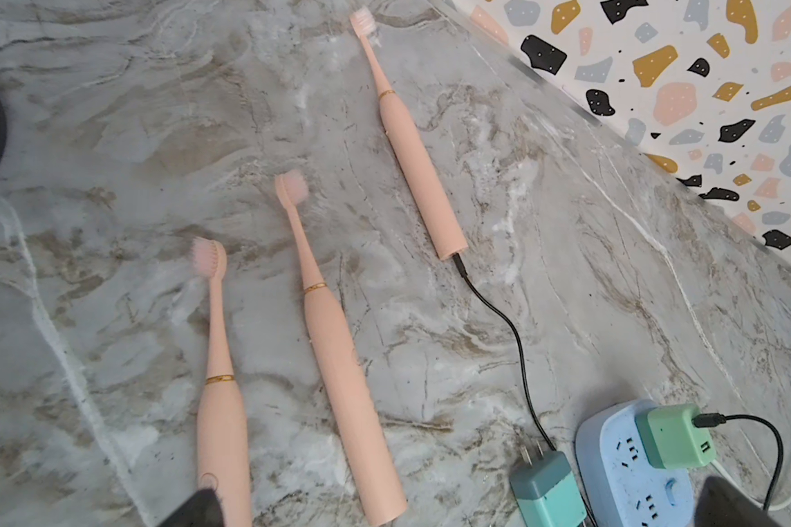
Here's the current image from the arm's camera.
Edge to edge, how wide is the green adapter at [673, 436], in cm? 4.7cm
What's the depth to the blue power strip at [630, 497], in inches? 14.0in
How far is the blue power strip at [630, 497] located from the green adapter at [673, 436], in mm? 54mm
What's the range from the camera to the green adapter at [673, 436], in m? 0.357m
